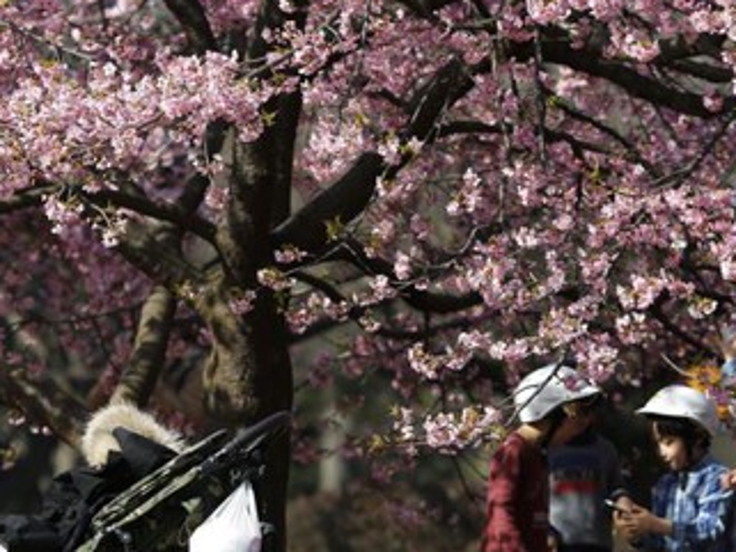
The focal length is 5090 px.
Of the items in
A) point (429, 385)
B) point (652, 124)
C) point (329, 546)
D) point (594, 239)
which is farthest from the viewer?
point (329, 546)

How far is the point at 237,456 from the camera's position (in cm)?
1587

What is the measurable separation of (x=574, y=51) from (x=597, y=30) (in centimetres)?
21

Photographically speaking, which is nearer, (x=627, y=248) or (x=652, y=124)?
(x=627, y=248)

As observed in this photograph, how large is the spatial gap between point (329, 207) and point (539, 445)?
237 cm

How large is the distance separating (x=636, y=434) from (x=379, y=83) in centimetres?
1426

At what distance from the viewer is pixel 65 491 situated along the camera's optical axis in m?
16.6

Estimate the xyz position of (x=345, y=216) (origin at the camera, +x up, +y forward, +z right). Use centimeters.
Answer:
(26, 2232, -10)

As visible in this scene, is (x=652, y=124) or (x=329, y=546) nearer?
(x=652, y=124)

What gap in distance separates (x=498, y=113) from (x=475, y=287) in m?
1.21

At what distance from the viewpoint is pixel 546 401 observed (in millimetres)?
19913

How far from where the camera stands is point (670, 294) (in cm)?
2290

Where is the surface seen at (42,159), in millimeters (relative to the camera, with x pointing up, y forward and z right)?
(433, 18836, -1207)

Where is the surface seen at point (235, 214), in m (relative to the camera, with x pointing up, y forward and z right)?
(0.27, 21.84, -0.57)

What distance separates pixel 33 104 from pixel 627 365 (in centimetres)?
681

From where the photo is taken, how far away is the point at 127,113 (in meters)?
18.7

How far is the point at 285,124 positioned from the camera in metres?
21.5

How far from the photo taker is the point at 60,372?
37.8 m

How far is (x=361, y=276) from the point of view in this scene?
2446 centimetres

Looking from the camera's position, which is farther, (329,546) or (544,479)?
(329,546)

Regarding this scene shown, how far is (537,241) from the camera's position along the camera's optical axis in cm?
1994

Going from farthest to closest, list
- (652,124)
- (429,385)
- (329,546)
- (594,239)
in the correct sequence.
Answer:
(329,546), (429,385), (652,124), (594,239)

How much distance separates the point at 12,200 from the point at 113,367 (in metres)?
4.97
